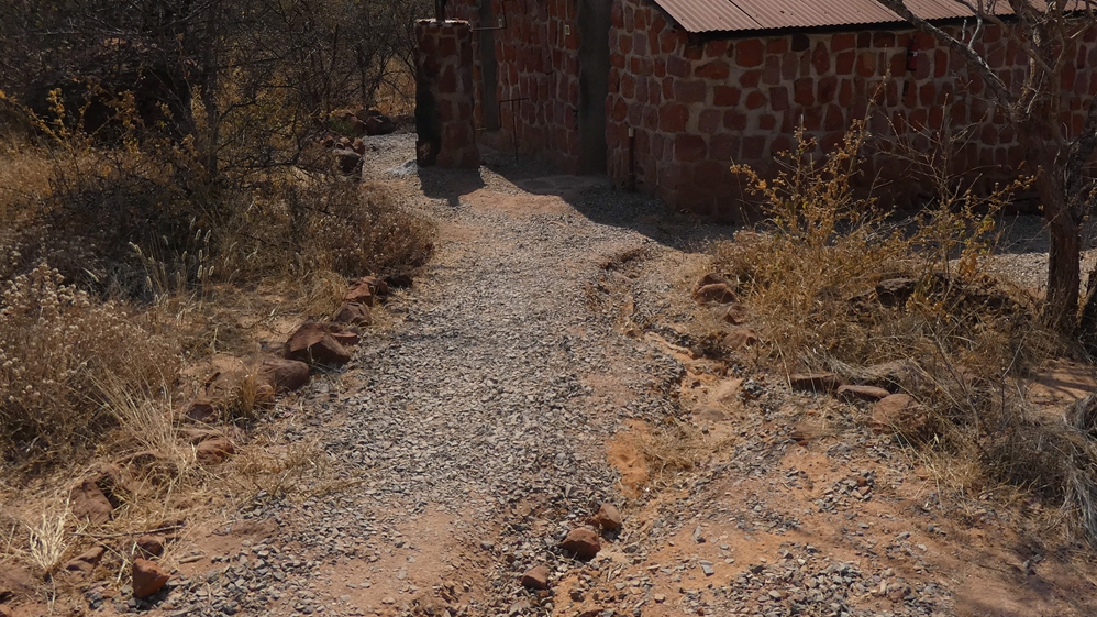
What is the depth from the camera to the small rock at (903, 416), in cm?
509.0
